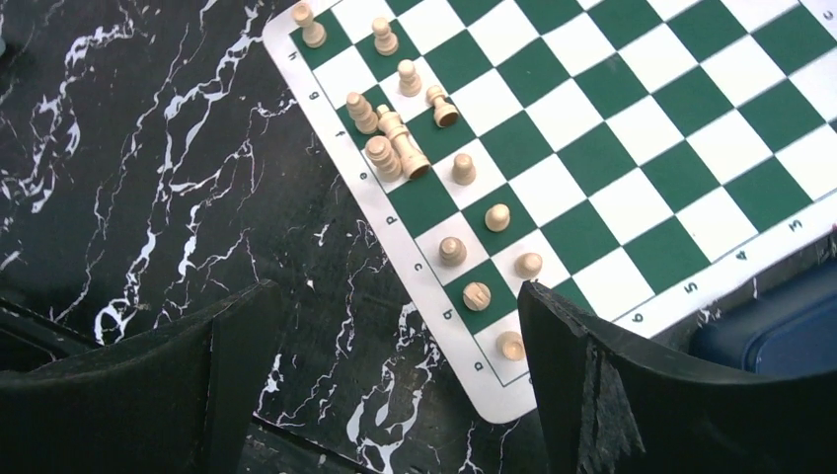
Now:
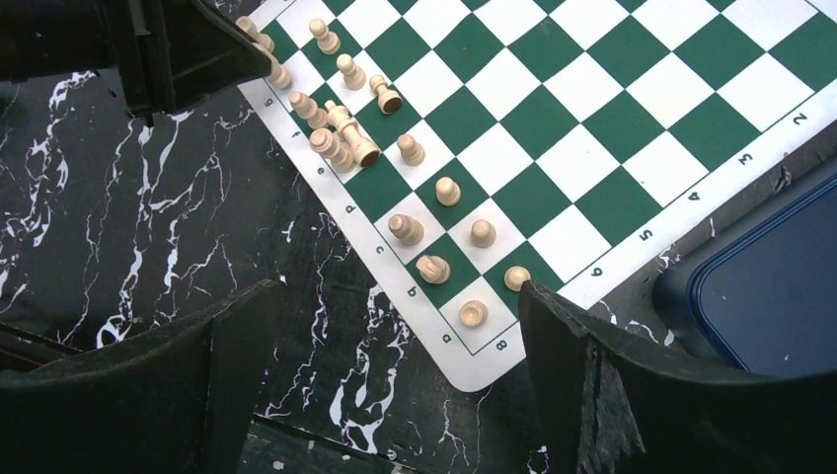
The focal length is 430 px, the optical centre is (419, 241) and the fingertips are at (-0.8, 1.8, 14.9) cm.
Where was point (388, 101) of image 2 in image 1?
[446, 115]
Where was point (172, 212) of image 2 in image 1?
[194, 197]
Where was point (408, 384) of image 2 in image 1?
[432, 408]
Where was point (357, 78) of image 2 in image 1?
[414, 85]
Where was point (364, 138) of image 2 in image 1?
[416, 150]
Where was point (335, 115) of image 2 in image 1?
[388, 121]
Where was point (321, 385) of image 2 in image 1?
[340, 399]
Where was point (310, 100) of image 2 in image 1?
[365, 102]
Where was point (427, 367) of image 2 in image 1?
[455, 393]
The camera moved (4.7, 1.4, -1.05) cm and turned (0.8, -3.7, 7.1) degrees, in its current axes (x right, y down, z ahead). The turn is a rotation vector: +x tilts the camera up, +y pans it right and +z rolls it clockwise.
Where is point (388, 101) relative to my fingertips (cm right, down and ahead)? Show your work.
In image 1: (446, 115)
Lens distortion: small
With the camera's turn undone = (446, 115) rotated by (-0.8, 3.7, -7.1) degrees = (458, 117)
Parallax in x = 458 - 388 = 70 px
Pixels from centre = 458 - 419 = 39 px
Depth = (focal length · move right - pixels from centre · move ahead) / parallax = (430 · 4.7 - 39 · (-1.05)) / 70 = (2021 - (-40.95)) / 70 = 2061.95 / 70 = 29.5 cm
Right of the camera = (x - centre x) · depth / focal length = (388 - 419) · 29.5 / 430 = -2.1 cm
Down from the camera = (y - centre y) · depth / focal length = (101 - 241) · 29.5 / 430 = -9.6 cm
From the fingertips = (right, down, depth) - fingertips = (-2.1, -9.6, 29.5) - (-0.8, 1.8, 14.9) = (-1.3, -11.4, 14.6) cm
Between the fingers? no
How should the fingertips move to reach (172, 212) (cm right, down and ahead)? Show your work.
In image 1: (194, 197)
Lens distortion: small
With the camera's turn undone = (194, 197) rotated by (-0.8, 3.7, -7.1) degrees = (225, 230)
Parallax in x = 225 - 172 = 53 px
Pixels from centre = 225 - 419 = -194 px
Depth = (focal length · move right - pixels from centre · move ahead) / parallax = (430 · 4.7 - (-194) · (-1.05)) / 53 = (2021 - 203.7) / 53 = 1817.3 / 53 = 34.3 cm
Right of the camera ≈ -19.9 cm
Down from the camera ≈ -2.3 cm
From the fingertips = (right, down, depth) - fingertips = (-19.9, -2.3, 34.3) - (-0.8, 1.8, 14.9) = (-19.1, -4.1, 19.4) cm
Between the fingers? no
